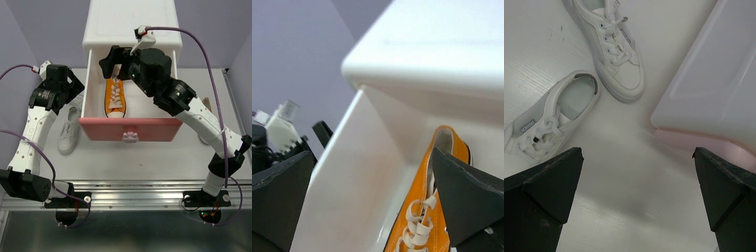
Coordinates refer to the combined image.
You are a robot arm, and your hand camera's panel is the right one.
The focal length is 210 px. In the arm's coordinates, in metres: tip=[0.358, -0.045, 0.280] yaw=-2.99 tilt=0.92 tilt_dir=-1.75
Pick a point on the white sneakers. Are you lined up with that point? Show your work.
White sneakers: pixel (616, 57)
Spot straight below the gripper: (589, 133)
Offset right in the image ≈ 0.038 m
Offset up in the image ≈ 0.129 m
Image right, in the arm's axes = (cos(yaw), sin(yaw)) = (cos(-2.99), sin(-2.99)) = (-0.989, -0.151)
Image up, in the arm's axes = (-sin(yaw), cos(yaw)) = (0.151, -0.989)
Move = offset right · image right + offset up · image up = 0.038 · (-0.989, -0.151) + 0.129 · (0.151, -0.989) = (-0.018, -0.133) m
Goal = tip + move = (0.358, -0.045) + (-0.018, -0.133) = (0.340, -0.178) m
Distance to move = √((-0.018)² + (-0.133)²) = 0.134 m
Lined up (within 0.02 m)? 0.134 ≥ 0.02, so no
